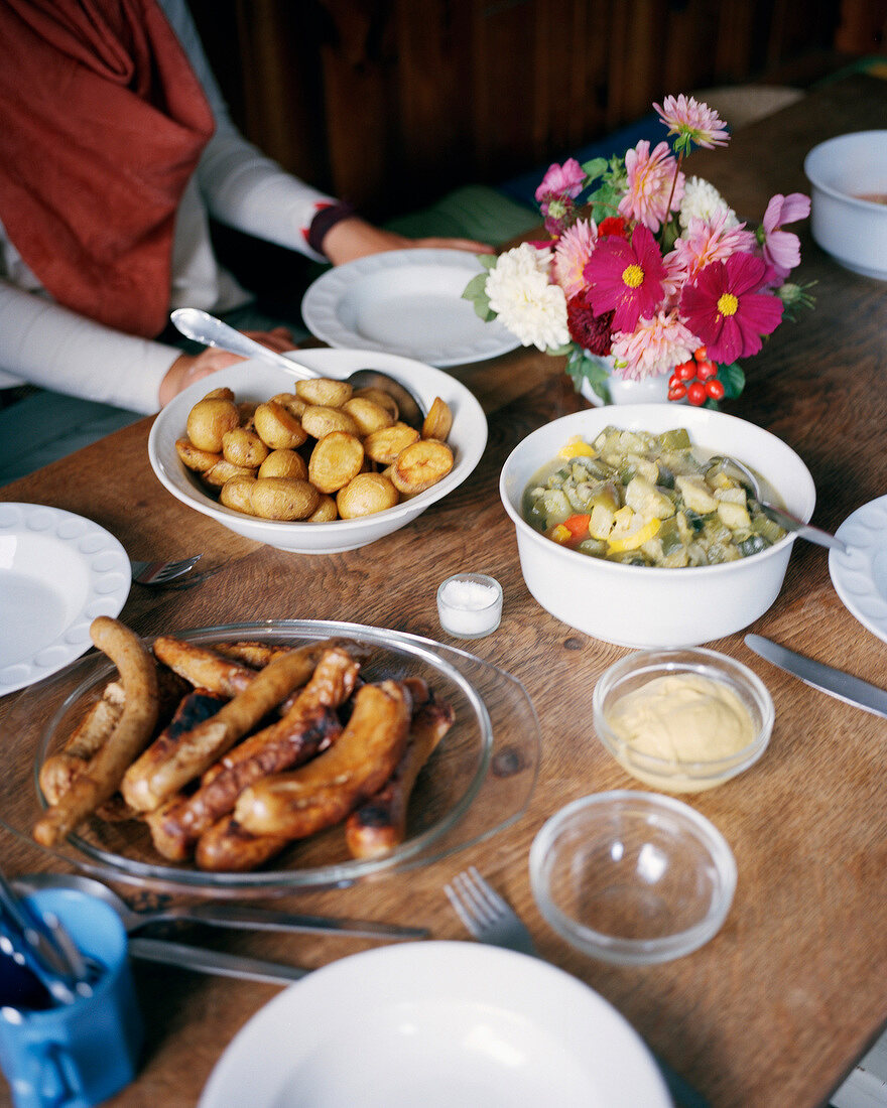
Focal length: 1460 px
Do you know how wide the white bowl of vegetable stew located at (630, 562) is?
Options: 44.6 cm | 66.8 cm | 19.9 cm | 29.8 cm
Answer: 19.9 cm
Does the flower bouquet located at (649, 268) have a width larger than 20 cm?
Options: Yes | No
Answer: Yes
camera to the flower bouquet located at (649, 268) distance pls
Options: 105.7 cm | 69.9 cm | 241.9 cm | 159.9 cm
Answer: 105.7 cm
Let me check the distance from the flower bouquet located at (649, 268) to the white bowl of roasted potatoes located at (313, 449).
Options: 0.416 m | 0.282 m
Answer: 0.282 m
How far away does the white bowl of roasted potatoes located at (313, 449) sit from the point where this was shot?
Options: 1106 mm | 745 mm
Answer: 1106 mm
